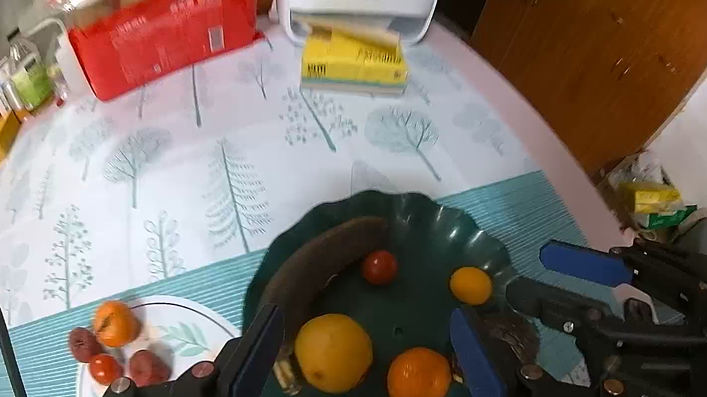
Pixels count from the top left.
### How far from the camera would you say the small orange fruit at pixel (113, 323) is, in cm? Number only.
16.8

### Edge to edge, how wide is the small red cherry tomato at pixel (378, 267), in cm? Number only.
2.8

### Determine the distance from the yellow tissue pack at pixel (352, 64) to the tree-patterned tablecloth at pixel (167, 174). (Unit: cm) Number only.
25.0

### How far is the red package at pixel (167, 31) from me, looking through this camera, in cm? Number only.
28.4

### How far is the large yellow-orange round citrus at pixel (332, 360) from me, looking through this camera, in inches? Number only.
6.8

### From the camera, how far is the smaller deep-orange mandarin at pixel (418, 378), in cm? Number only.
18.1

